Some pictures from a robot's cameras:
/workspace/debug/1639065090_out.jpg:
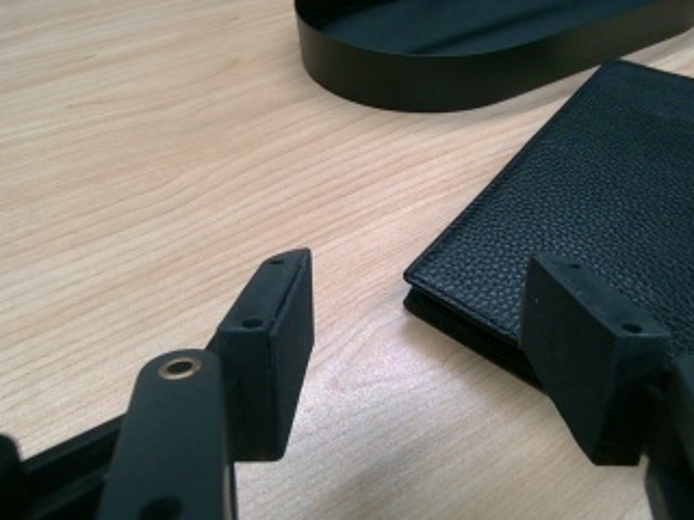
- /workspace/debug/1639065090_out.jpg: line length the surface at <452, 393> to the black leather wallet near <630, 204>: 10 cm
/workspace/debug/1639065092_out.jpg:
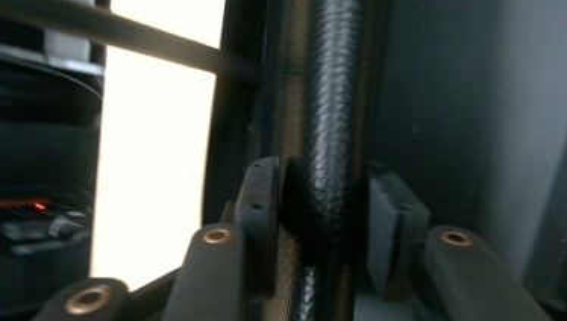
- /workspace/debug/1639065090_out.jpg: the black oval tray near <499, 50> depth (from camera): 22 cm
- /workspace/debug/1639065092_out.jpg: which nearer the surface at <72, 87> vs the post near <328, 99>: The post near <328, 99>
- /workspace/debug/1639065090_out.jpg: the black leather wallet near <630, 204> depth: 17 cm
